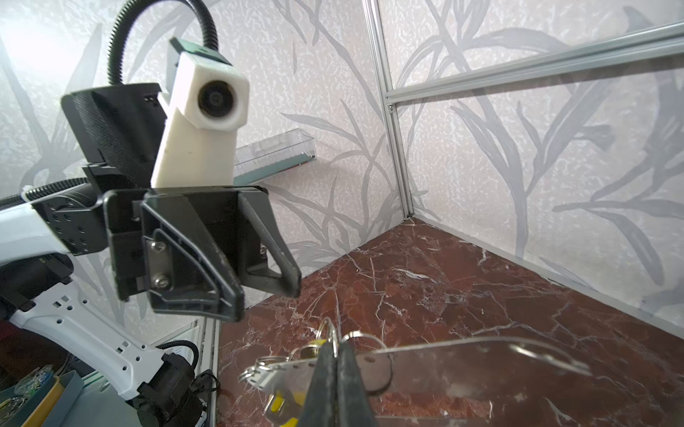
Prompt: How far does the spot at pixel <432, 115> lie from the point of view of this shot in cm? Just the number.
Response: 66.4

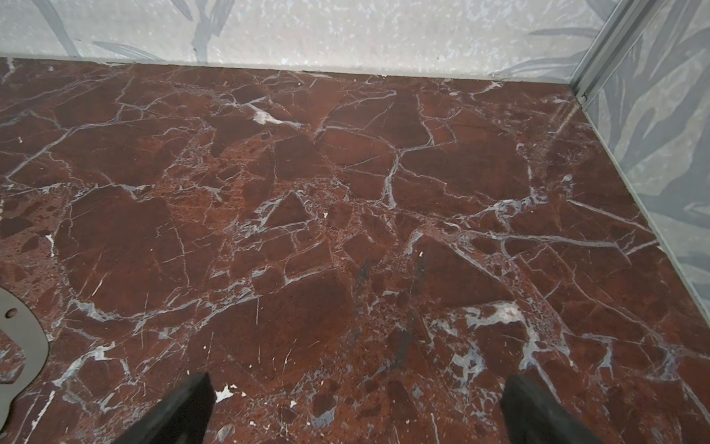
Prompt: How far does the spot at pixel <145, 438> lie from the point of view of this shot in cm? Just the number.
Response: 6.7

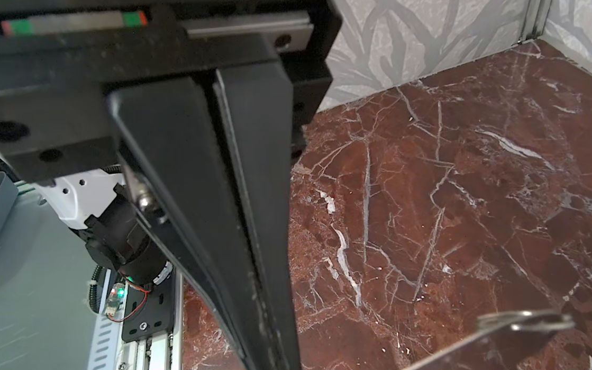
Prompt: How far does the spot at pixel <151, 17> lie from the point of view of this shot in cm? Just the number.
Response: 9.5

